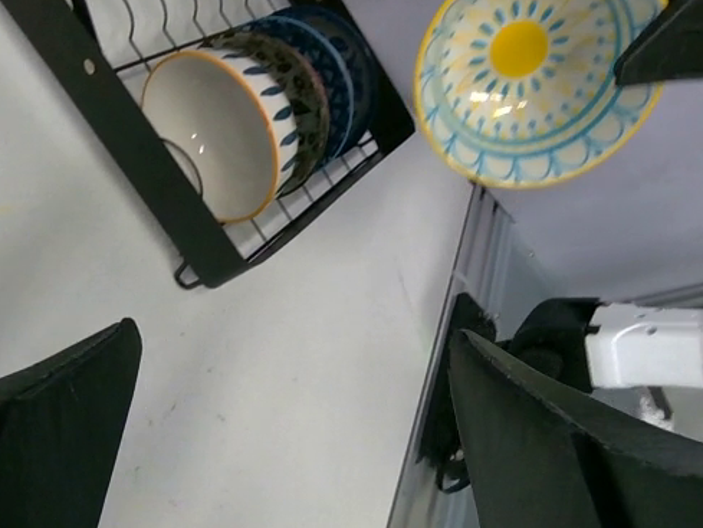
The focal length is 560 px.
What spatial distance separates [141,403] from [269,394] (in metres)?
0.101

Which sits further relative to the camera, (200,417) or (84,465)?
(200,417)

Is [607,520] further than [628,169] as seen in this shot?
No

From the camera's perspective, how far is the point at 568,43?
11.68 inches

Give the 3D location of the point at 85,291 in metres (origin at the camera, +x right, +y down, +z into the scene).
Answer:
(-0.165, 0.017, 0.337)

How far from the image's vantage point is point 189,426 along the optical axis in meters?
0.360

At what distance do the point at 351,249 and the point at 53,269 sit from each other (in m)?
0.273

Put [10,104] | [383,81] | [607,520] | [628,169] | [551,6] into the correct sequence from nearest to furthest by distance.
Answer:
1. [607,520]
2. [551,6]
3. [10,104]
4. [383,81]
5. [628,169]

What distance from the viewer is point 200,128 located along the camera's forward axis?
386mm

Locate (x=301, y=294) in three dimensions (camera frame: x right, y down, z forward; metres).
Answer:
(-0.042, 0.025, 0.469)

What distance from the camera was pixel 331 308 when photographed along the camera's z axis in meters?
0.490

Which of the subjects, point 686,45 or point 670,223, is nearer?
point 686,45

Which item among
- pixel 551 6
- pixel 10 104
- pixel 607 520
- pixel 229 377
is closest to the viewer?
pixel 607 520

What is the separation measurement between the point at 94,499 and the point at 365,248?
0.442 metres

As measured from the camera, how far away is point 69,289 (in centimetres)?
33.0

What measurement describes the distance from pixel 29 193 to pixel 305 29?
0.691 ft

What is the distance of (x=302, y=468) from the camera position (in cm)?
41.7

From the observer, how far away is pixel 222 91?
34.6 centimetres

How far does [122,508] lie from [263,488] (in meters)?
0.102

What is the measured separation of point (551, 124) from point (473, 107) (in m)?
0.043

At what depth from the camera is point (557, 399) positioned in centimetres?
9.6

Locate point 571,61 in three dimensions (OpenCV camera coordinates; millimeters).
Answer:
(114, -105, 300)

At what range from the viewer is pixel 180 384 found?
365 millimetres
